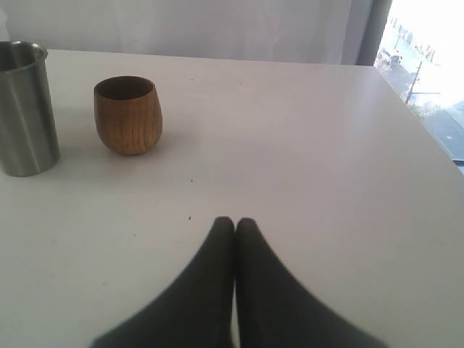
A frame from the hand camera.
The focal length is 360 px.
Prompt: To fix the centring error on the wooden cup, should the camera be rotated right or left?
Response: Left.

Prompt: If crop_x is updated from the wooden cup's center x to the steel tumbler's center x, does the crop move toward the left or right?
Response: Left.

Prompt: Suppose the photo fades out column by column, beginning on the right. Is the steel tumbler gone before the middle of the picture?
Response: No.

